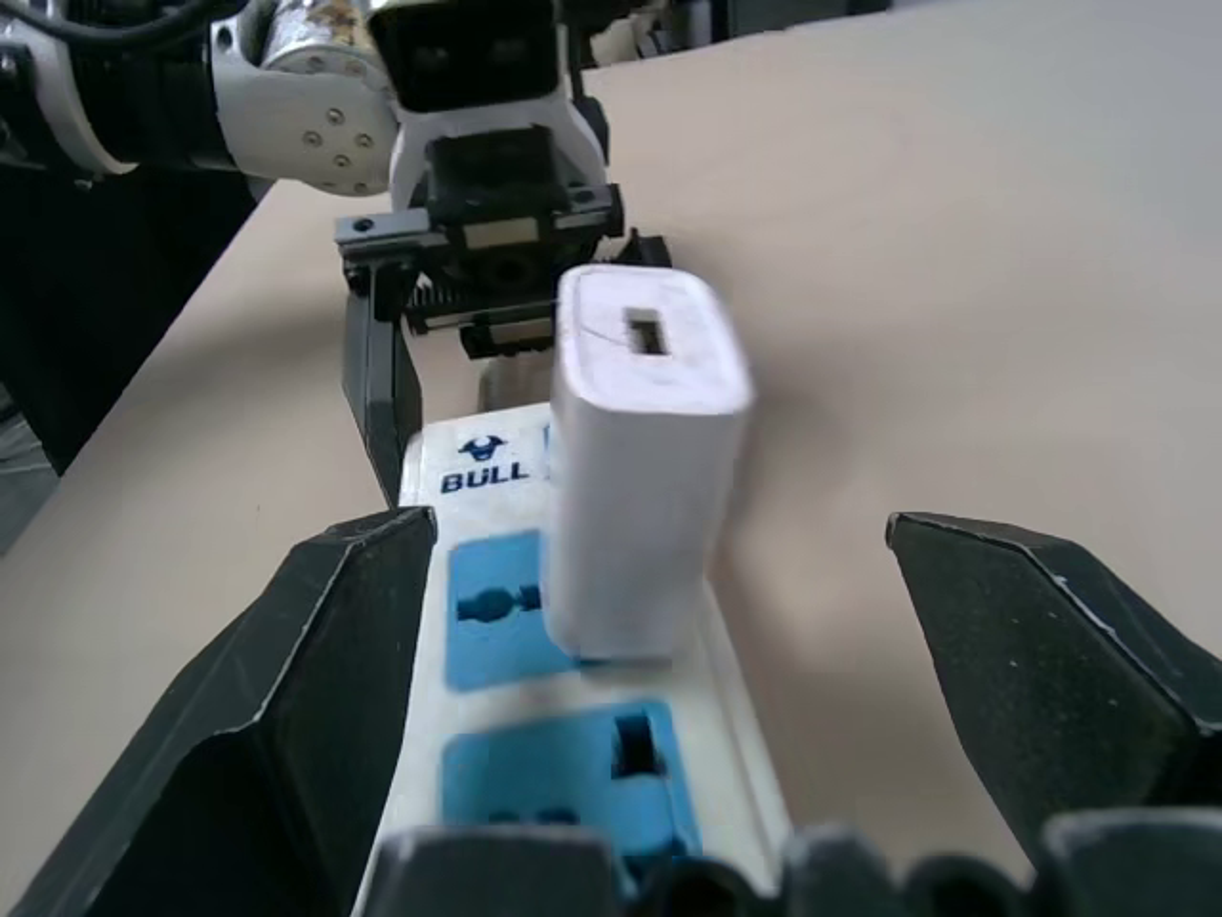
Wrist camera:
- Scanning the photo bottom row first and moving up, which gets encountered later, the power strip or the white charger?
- The white charger
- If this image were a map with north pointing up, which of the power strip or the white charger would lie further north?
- The white charger
